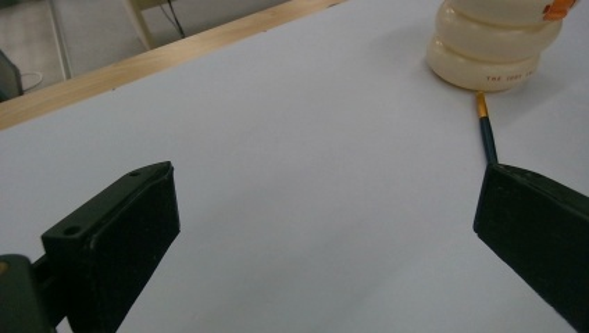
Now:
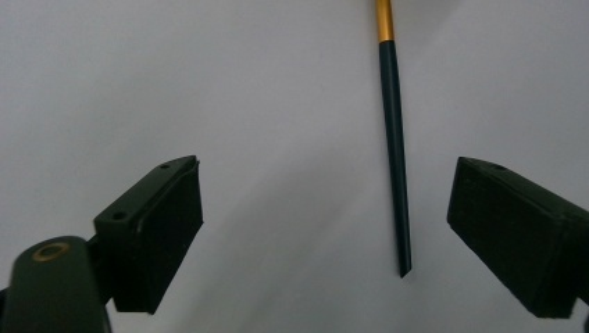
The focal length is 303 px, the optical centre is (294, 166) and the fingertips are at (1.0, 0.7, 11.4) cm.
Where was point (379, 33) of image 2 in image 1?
[478, 112]
